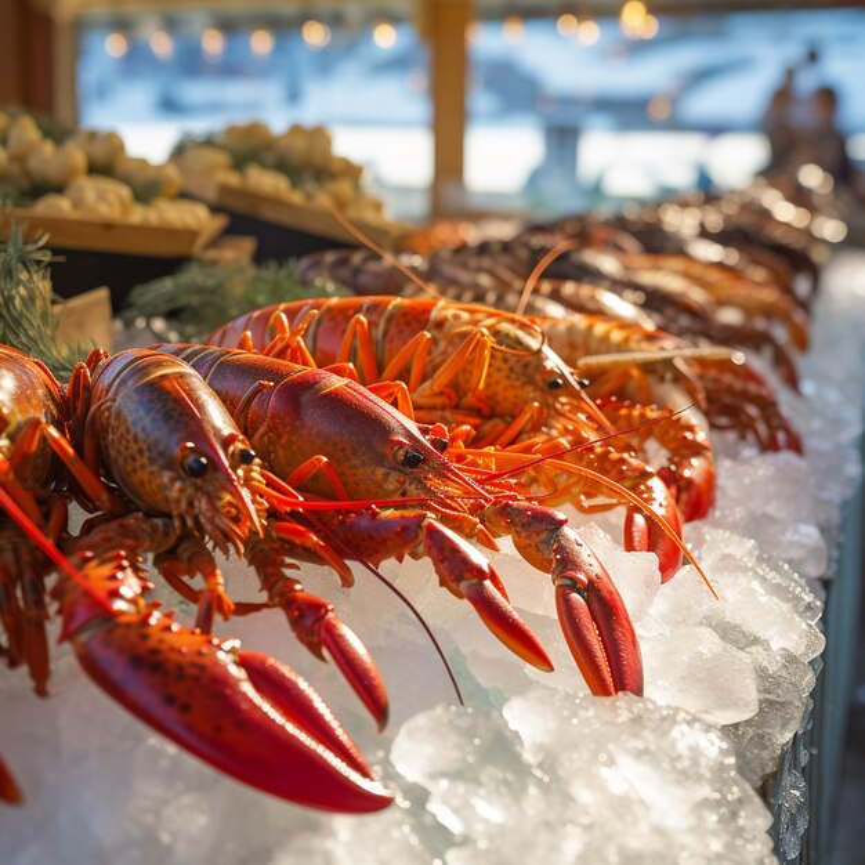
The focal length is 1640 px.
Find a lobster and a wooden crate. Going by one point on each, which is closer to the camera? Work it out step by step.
Lobster: at (429, 527), depth ≈ 80.7 cm
Wooden crate: at (303, 219), depth ≈ 161.4 cm
Depths: 80.7 < 161.4
Closer to the camera: lobster
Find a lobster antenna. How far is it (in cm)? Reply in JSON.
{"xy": [615, 487], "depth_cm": 88.6}
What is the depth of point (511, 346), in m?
1.099
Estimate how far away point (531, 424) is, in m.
1.072
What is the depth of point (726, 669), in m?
0.819
